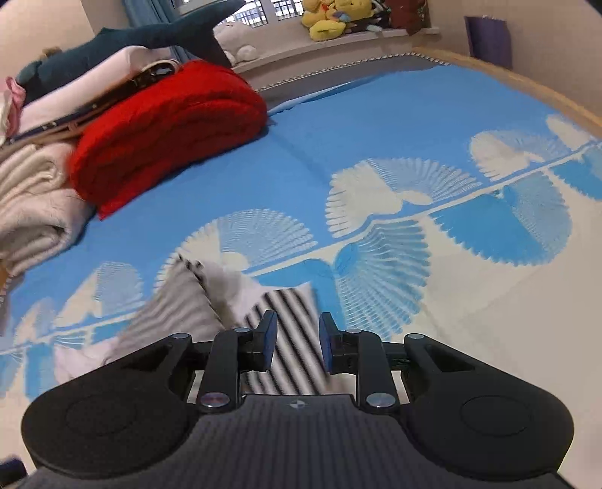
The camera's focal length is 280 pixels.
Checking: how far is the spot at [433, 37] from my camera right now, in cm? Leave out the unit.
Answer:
94.0
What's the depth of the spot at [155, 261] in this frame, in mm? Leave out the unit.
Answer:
463
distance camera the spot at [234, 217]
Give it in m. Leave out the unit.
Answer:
0.481
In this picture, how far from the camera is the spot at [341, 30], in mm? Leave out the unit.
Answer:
921
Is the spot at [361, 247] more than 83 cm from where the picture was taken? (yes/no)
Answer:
No
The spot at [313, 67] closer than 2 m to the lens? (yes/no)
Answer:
Yes
